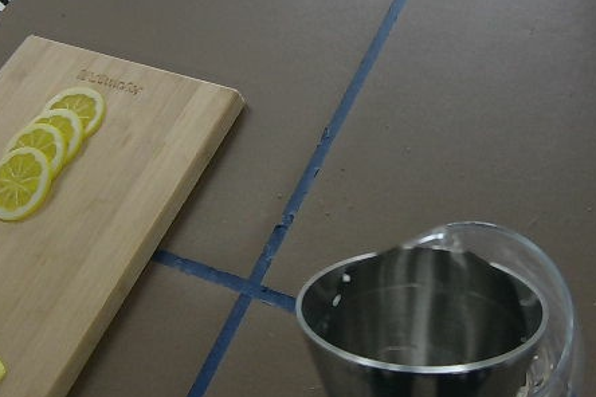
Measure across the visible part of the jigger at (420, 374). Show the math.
Physical size: about 6.0 cm
Opposite edges: (320, 374), (525, 374)
Size in the image = 525 - 320 = 205 px
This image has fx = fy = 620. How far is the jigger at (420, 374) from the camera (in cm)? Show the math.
Distance from the camera = focal length * physical size / size in the image = 620 * 6.0 / 205 = 18.1 cm
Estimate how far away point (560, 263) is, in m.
0.396
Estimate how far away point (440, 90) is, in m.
0.481
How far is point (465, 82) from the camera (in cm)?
48.0
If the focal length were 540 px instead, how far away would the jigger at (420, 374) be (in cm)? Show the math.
Distance from the camera = focal length * physical size / size in the image = 540 * 6.0 / 205 = 15.8 cm
